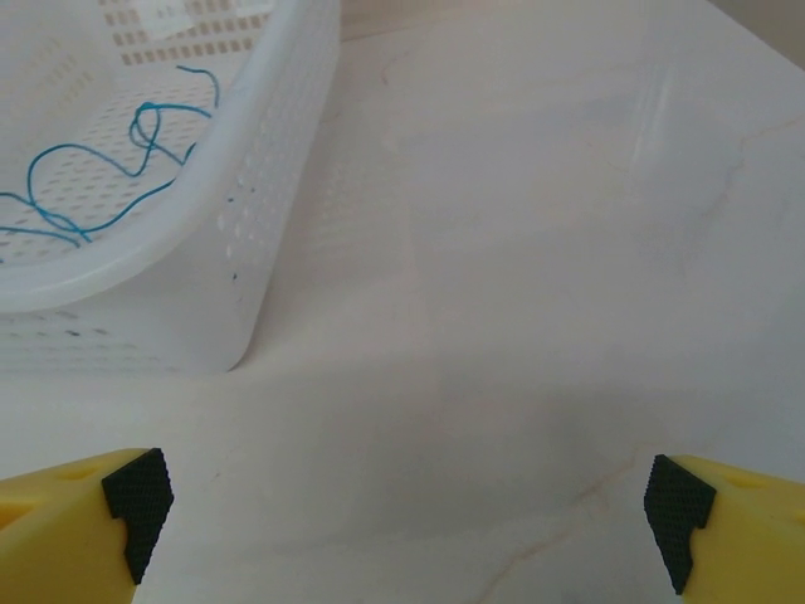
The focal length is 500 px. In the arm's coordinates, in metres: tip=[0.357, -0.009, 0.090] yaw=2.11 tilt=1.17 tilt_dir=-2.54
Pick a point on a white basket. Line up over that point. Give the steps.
White basket: pixel (164, 295)
Spot straight below the gripper: (439, 568)
Error right in the image ≈ -0.072 m
Error up in the image ≈ 0.059 m
Image right, in the arm's axes = (cos(yaw), sin(yaw)) = (cos(2.11), sin(2.11)) = (-0.513, 0.858)
Image up, in the arm's axes = (-sin(yaw), cos(yaw)) = (-0.858, -0.513)
Move = error right × image right + error up × image up = -0.072 × (-0.513, 0.858) + 0.059 × (-0.858, -0.513) = (-0.014, -0.092) m
Target = tip + move = (0.357, -0.009) + (-0.014, -0.092) = (0.343, -0.101) m
Distance to move = √((-0.014)² + (-0.092)²) = 0.093 m
Already lined up (within 0.02 m)? 0.093 ≥ 0.02, so no
